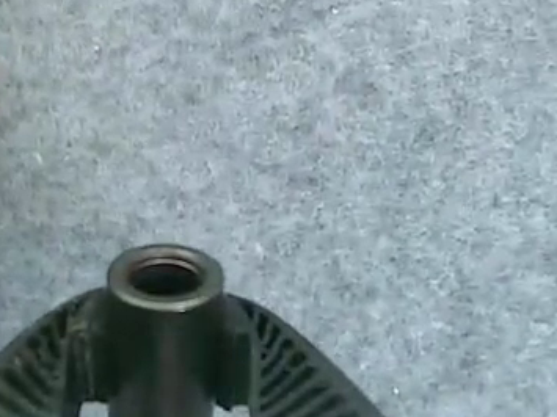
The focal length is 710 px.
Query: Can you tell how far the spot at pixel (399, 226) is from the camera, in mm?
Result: about 165 mm
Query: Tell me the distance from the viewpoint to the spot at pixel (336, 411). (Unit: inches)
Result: about 3.8 in
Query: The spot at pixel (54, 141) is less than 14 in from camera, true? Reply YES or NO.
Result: YES
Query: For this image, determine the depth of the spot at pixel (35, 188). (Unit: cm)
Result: about 17.3 cm
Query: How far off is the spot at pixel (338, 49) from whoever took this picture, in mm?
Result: about 175 mm
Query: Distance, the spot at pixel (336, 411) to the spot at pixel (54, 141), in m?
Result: about 0.110 m
